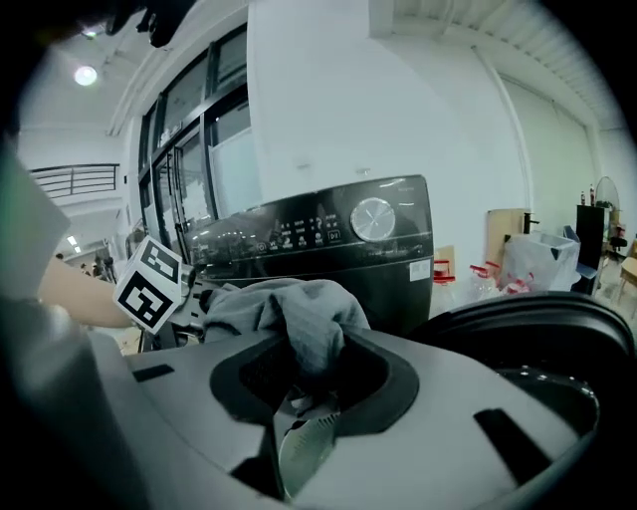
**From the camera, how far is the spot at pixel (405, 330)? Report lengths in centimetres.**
26 cm

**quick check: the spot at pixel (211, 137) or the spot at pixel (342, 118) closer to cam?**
the spot at pixel (342, 118)

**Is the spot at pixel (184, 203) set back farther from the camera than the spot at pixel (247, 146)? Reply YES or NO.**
YES

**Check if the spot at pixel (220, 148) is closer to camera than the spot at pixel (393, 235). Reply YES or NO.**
NO

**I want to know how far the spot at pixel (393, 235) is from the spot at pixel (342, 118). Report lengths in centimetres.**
110 cm

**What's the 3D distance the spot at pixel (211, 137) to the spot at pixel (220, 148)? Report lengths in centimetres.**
35 cm

